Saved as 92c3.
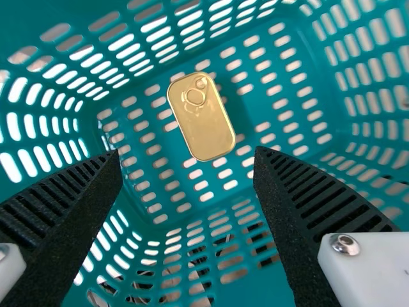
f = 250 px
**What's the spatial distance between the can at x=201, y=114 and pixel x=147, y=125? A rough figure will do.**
0.09 m.

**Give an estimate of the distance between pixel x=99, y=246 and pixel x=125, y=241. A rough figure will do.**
0.04 m.

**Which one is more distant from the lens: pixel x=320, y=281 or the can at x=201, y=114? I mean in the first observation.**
The can at x=201, y=114.

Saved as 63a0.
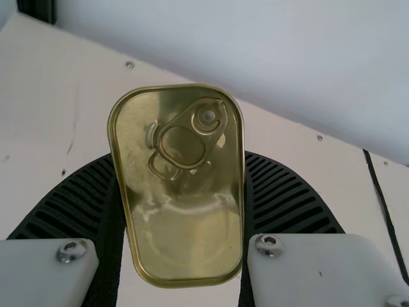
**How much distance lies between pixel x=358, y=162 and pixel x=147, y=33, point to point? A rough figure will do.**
0.56 m.

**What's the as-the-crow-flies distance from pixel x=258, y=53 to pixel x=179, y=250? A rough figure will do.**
0.42 m.

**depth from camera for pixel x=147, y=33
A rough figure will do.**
0.42 m.

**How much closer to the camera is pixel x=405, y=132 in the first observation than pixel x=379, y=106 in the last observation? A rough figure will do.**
0.30 m.

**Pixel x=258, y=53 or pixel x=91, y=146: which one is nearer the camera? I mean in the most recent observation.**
Pixel x=91, y=146.

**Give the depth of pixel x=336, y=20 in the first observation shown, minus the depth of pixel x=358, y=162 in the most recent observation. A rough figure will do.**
-0.33 m.

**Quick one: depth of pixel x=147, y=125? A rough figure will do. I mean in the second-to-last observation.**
0.34 m.

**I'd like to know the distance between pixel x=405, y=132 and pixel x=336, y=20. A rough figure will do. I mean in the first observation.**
0.14 m.

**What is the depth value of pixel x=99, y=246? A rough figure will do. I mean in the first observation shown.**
0.26 m.

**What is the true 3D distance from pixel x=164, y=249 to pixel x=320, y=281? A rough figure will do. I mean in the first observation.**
0.26 m.

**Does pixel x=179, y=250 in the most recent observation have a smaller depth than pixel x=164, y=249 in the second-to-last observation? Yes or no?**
Yes.

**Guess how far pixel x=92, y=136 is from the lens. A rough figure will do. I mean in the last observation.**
0.33 m.

